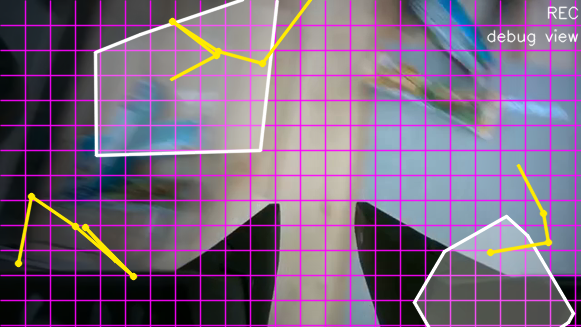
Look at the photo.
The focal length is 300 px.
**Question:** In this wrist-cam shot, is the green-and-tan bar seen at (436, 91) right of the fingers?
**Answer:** Yes.

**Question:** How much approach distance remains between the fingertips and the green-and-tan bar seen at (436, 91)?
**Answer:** Approximately 21.1 cm.

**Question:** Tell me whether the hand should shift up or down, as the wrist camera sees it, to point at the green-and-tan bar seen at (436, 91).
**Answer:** Move the hand up.

